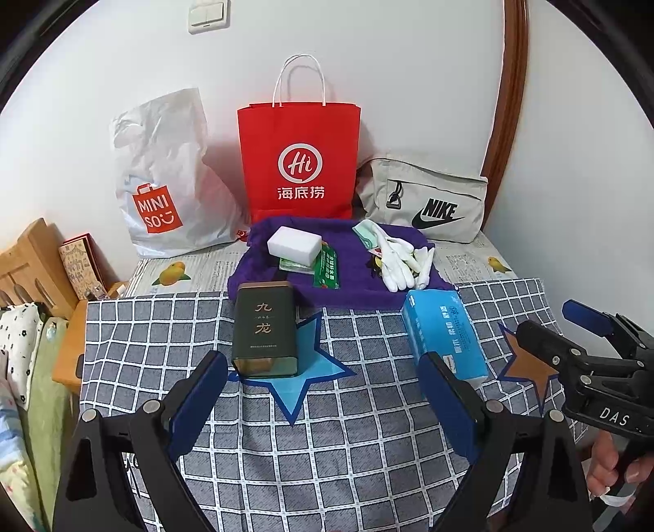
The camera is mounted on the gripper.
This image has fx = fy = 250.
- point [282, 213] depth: 52.3 centimeters.
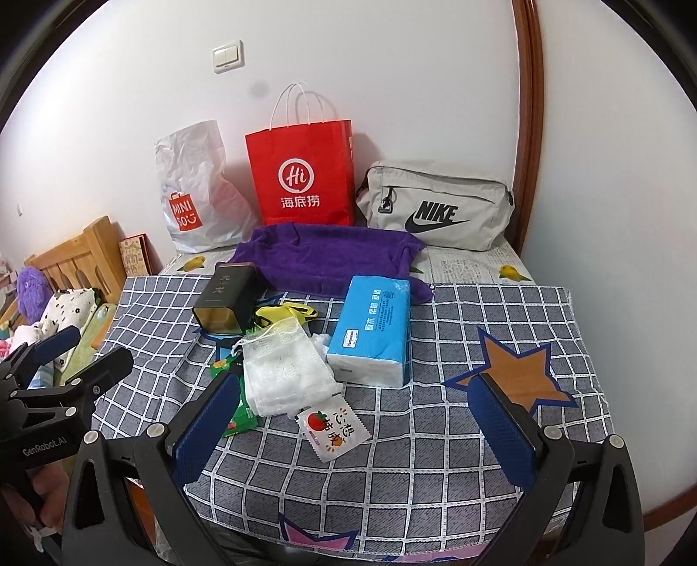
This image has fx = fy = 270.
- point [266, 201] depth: 60.9 centimeters.
